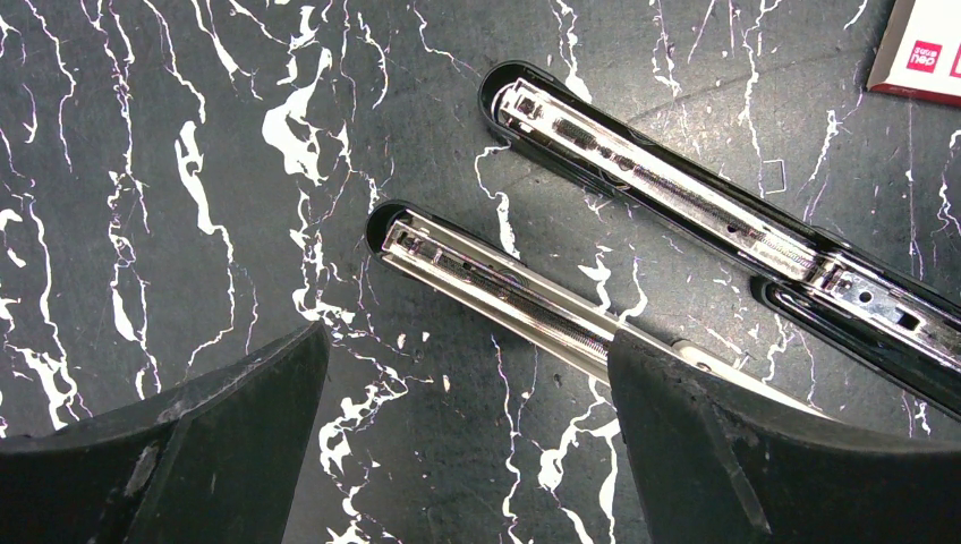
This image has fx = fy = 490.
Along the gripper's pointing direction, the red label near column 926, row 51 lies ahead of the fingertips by ninety-two millimetres.
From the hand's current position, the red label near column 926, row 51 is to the right.
